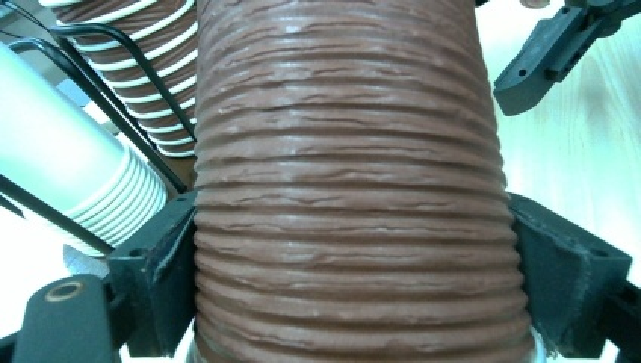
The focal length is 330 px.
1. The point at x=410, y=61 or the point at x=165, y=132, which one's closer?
the point at x=410, y=61
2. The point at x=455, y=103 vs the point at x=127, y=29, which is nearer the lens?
the point at x=455, y=103
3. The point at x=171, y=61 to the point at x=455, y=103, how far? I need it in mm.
214 mm
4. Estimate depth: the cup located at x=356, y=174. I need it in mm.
53 mm
